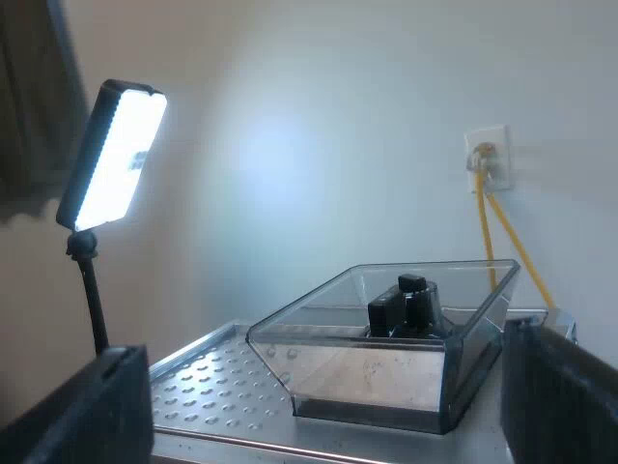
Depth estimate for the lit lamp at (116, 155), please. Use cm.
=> It's about 85.6 centimetres away.
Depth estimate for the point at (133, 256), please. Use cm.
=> About 157.0 centimetres.
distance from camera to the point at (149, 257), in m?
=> Its depth is about 1.542 metres.
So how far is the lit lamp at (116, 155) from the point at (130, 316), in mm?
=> Around 864 millimetres.
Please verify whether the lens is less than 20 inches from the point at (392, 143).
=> no
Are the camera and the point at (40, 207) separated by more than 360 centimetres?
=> no
